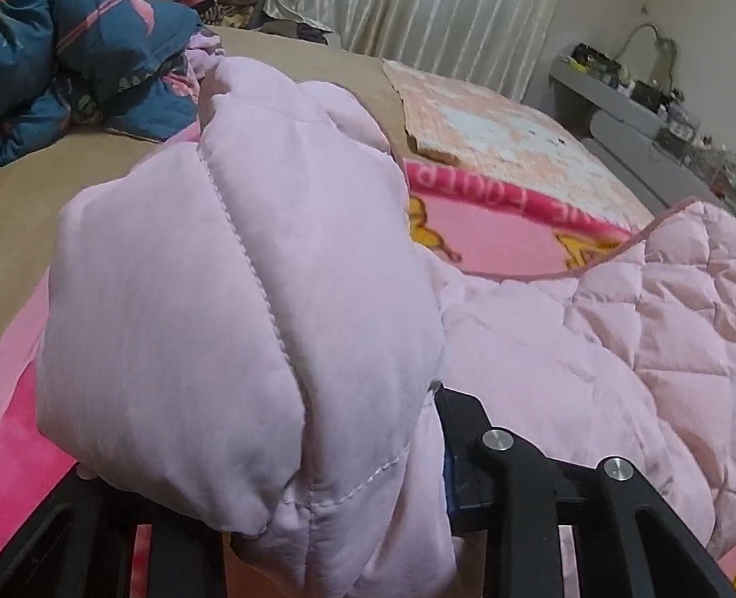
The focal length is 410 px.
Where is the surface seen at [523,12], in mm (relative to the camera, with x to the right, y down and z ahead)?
(1057, -1854, 2068)

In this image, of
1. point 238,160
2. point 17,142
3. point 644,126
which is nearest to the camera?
point 238,160

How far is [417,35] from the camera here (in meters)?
2.21

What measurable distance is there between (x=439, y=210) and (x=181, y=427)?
0.56 meters

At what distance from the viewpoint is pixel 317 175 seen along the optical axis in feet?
0.21

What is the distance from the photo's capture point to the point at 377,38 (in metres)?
2.18

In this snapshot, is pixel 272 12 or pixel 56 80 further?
pixel 272 12

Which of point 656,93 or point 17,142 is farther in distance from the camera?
point 656,93

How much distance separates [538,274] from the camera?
1.737 feet

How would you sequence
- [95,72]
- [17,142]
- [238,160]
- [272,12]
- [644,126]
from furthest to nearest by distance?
1. [272,12]
2. [644,126]
3. [95,72]
4. [17,142]
5. [238,160]

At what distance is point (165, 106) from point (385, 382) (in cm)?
66.8

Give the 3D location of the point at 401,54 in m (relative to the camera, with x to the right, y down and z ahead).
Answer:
(0.229, -1.567, 2.304)

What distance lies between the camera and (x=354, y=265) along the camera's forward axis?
62 mm

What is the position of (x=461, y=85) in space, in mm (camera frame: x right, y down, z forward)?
(381, -837, 1436)

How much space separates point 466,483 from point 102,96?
71.9 cm

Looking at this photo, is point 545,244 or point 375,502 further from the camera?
point 545,244

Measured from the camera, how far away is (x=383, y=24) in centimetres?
211.5

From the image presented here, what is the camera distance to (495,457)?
0.07 meters

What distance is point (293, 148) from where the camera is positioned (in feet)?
0.21

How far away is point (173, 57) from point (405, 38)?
211.8 cm

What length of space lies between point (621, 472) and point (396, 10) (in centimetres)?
269.7

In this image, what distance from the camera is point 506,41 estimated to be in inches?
87.81

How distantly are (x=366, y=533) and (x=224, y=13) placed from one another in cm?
223.9
